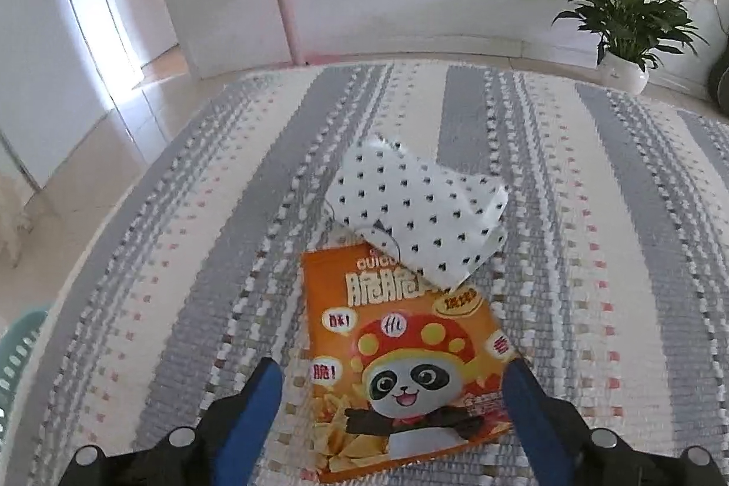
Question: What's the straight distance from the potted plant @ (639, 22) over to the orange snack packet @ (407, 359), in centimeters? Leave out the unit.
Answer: 124.2

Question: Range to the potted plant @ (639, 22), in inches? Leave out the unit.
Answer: 28.2

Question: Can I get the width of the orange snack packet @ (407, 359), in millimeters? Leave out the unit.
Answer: 82

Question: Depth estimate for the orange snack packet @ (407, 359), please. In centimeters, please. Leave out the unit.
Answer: 13.9

